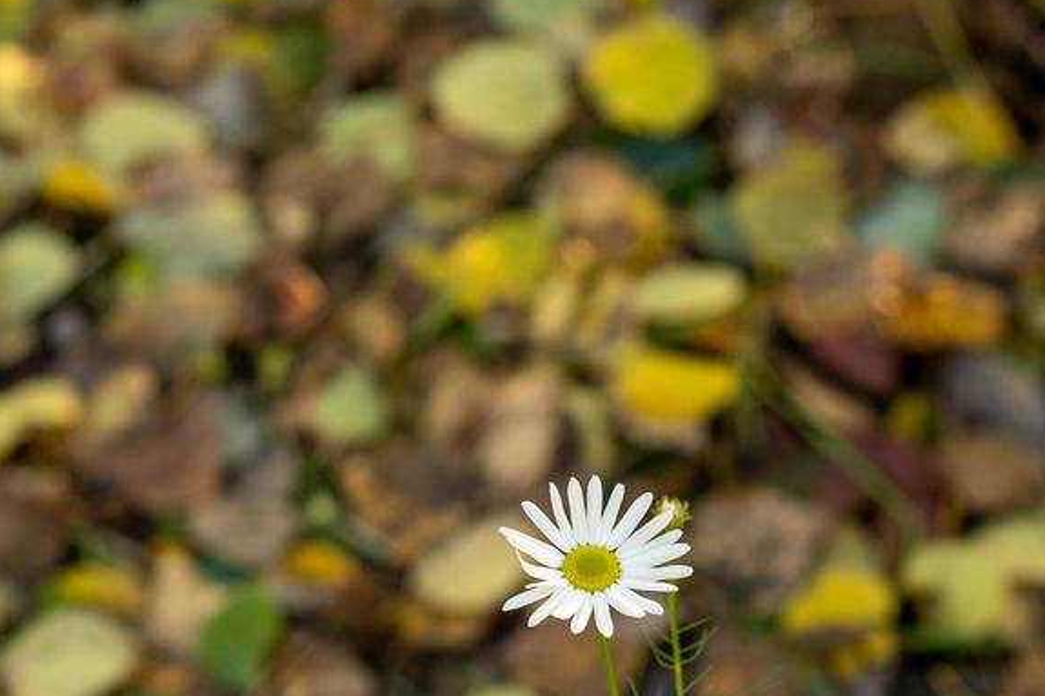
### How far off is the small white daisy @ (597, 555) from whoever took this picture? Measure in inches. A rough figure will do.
25 in

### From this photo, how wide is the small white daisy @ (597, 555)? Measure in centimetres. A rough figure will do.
3 cm

